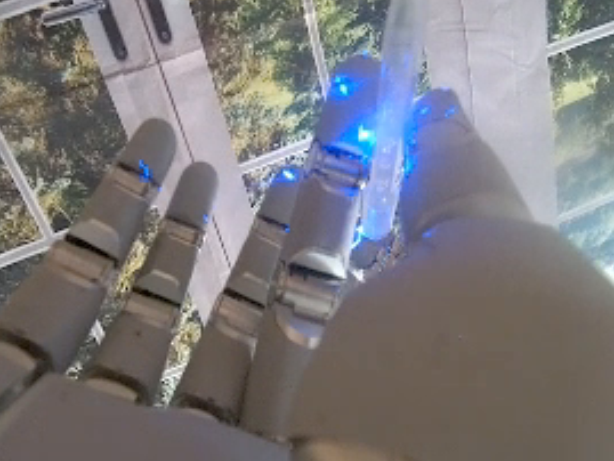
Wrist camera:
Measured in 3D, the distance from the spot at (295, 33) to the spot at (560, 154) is 14.6 in.
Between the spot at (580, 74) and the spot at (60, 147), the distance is 23.6 in.
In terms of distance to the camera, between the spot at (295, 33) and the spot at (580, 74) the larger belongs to the spot at (580, 74).
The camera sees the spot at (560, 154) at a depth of 26.7 in.
